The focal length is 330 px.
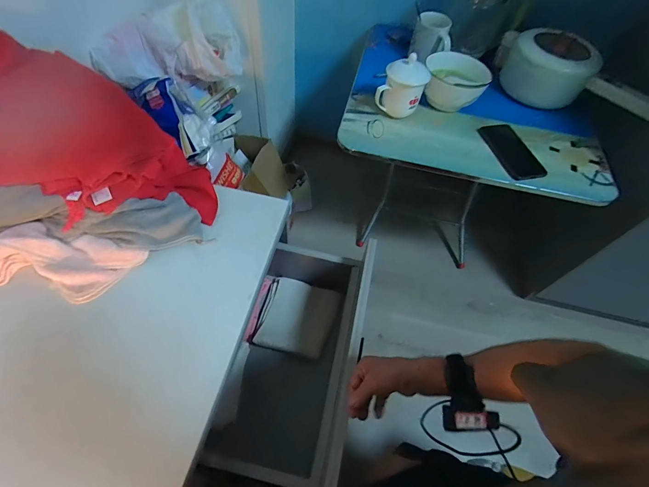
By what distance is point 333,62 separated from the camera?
1.11 metres

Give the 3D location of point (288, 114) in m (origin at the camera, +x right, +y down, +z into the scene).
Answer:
(-0.138, -0.493, 1.266)

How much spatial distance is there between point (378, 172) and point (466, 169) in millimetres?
452

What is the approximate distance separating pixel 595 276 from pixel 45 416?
52.58 inches

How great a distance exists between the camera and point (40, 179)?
1.674 ft

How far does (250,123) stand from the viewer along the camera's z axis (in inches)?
41.34

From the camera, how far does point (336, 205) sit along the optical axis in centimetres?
130.0

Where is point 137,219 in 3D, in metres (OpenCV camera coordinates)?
(-0.332, -0.043, 0.587)

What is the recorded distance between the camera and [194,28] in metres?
0.74

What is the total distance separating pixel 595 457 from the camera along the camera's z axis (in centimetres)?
20.5

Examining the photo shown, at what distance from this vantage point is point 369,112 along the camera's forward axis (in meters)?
0.77

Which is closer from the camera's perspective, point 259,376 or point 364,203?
point 259,376

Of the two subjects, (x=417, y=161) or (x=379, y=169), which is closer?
(x=417, y=161)

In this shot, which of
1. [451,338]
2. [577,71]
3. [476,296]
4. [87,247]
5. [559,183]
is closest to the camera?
[87,247]

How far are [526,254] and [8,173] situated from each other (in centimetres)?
128.6

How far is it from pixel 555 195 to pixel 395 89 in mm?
393

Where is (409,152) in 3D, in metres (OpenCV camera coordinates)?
(0.186, -0.200, 0.724)

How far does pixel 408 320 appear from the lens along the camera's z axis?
43.69 inches

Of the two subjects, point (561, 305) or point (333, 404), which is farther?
point (561, 305)

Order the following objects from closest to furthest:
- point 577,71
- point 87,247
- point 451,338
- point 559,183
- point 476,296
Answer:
1. point 87,247
2. point 559,183
3. point 577,71
4. point 451,338
5. point 476,296

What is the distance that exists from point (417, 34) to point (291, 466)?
1066 millimetres

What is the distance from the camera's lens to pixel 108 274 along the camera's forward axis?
565 millimetres

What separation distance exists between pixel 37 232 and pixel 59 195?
88mm
